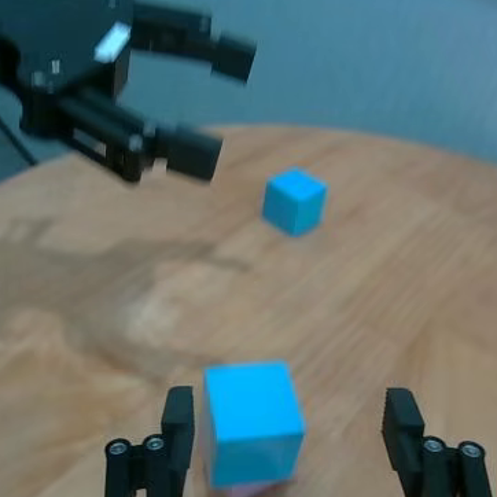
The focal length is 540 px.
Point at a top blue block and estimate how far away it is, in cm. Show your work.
Location: (253, 420)
Opposite edges: (250, 362), (258, 486)
Apparent size = √((258 - 250)² + (486 - 362)²) = 124 px
Physical size ≈ 4.4 cm
Distance = focal length · physical size / apparent size = 540 · 4.4 / 124 = 19.2 cm
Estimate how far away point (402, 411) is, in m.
0.158
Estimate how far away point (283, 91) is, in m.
0.726
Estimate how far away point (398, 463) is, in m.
0.148
